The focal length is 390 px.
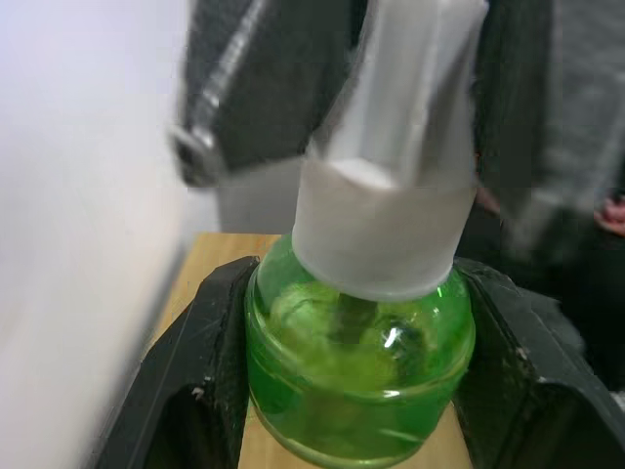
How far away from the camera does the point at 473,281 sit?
71 millimetres

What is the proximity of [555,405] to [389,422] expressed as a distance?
2.5cm

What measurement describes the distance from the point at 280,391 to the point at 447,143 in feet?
0.157

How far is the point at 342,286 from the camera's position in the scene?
6.1 centimetres

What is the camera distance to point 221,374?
58 mm

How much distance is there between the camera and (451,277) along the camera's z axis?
0.225 ft

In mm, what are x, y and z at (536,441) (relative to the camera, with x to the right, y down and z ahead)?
(34, 32, 58)

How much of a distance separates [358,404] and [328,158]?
0.039 meters

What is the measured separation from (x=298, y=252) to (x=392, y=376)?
2.5 centimetres

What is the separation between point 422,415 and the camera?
66 millimetres

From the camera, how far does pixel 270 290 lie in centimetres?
6.6

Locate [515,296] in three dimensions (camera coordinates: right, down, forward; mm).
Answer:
(36, 11, 68)

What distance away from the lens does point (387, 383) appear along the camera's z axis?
0.203ft

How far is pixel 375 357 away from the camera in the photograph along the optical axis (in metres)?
0.062

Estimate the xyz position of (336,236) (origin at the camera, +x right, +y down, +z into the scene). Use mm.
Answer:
(4, 1, 58)

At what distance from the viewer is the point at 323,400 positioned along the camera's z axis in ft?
0.205

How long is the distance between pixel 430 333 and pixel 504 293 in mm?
17

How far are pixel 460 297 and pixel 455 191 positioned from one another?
0.86 inches
